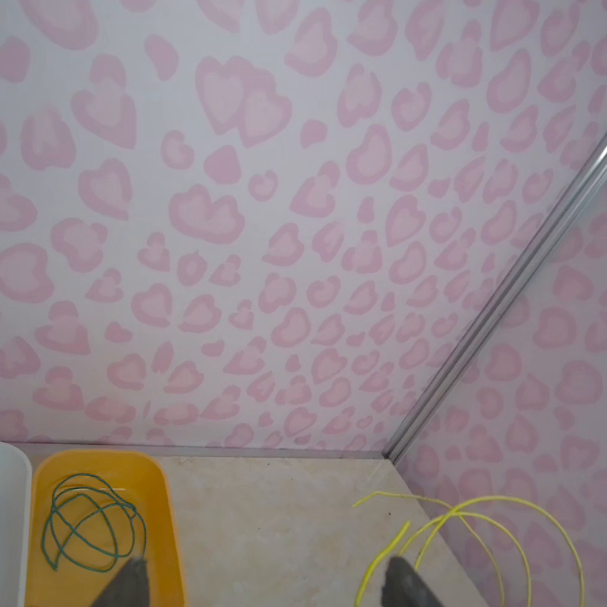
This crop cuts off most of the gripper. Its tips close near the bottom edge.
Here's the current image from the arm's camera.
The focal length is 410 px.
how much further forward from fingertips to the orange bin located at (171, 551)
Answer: Roughly 10.9 in ahead of the tips.
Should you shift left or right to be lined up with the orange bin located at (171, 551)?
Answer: Should be left.
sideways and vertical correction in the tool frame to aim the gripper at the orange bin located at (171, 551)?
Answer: Shift 4.2 in left and 13.2 in down.
